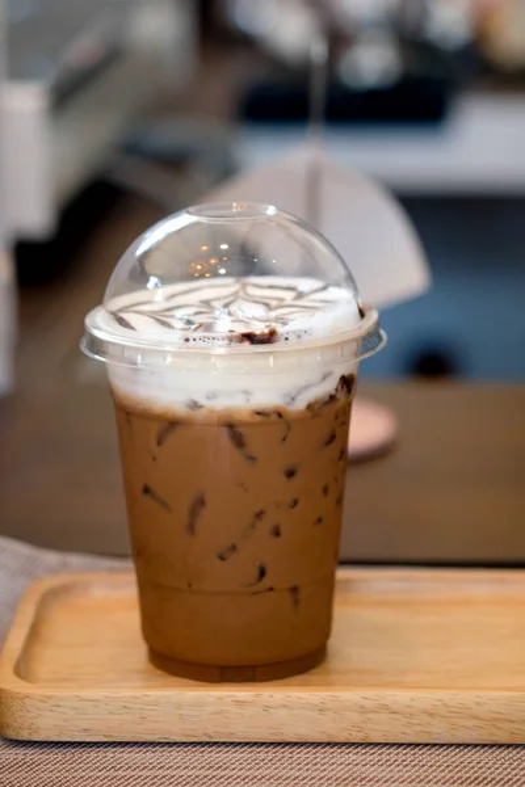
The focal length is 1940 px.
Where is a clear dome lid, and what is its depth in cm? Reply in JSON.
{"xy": [229, 289], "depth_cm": 63.0}
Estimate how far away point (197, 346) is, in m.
0.597
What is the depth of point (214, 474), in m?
0.619
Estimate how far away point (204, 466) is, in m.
0.619
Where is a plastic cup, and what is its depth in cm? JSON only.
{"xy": [235, 432], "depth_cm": 61.4}
